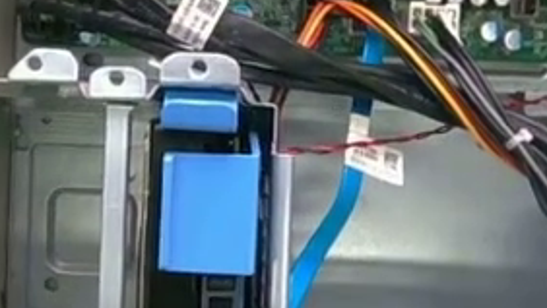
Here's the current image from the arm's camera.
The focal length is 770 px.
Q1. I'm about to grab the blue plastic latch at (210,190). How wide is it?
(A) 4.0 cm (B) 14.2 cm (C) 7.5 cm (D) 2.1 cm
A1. D

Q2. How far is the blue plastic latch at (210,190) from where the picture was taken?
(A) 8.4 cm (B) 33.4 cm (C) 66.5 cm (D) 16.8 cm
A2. D

